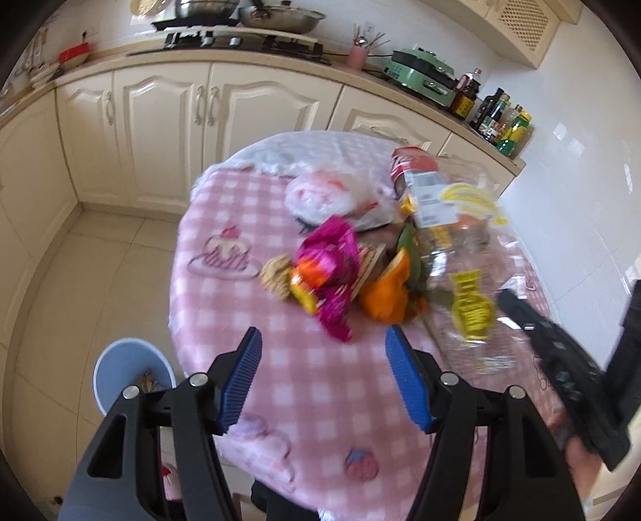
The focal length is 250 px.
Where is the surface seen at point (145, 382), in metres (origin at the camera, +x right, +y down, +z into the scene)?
(-0.544, 0.350, 0.551)

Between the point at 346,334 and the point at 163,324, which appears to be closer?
the point at 346,334

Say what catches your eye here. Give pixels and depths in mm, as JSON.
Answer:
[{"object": "blue bin", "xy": [119, 361], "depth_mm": 470}]

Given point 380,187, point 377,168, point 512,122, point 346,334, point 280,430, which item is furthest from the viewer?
point 512,122

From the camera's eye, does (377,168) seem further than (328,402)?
Yes

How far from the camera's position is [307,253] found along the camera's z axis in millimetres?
156

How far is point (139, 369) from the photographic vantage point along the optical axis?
54.8cm

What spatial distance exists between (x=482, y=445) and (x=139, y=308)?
1038 mm

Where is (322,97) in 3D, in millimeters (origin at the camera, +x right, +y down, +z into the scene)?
(-3, -514, 617)

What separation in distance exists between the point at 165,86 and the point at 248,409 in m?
0.902

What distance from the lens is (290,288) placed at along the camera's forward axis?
0.170 metres

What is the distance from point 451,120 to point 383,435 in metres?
0.887

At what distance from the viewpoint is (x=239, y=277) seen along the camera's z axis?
17.3 centimetres

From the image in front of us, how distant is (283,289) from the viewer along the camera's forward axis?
0.170m

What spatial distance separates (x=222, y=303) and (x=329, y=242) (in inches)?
3.27

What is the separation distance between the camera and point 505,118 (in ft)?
2.286

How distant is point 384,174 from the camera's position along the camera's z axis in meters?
0.344

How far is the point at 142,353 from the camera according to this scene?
507 mm
